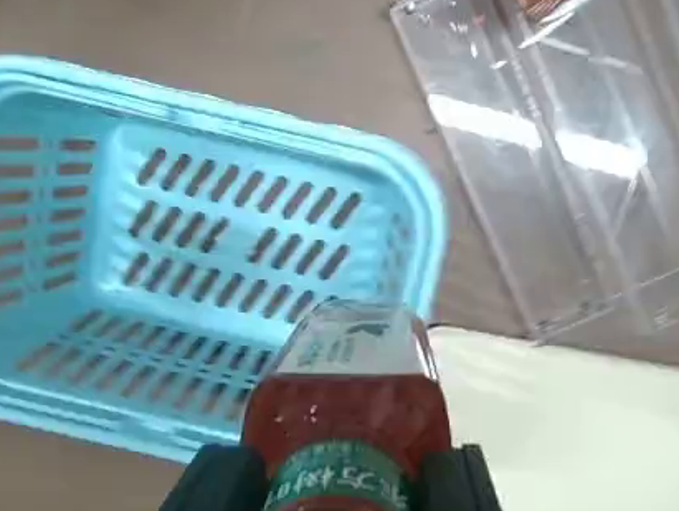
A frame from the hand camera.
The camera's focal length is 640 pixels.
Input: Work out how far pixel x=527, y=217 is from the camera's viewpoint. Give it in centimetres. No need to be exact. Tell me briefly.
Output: 55 cm.
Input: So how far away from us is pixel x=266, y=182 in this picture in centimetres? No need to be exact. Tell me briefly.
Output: Roughly 57 cm from the viewpoint.
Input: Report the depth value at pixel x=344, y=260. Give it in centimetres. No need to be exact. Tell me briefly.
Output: It's 57 cm away.
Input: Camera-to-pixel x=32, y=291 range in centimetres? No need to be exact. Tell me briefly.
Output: The camera is 52 cm from pixel x=32, y=291.
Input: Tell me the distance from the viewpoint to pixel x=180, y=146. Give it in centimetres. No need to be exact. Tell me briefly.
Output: Its depth is about 57 cm.
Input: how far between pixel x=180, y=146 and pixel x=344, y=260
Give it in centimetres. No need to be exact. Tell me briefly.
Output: About 17 cm, straight-line.
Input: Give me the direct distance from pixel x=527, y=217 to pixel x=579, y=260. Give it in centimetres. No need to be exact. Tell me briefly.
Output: About 6 cm.
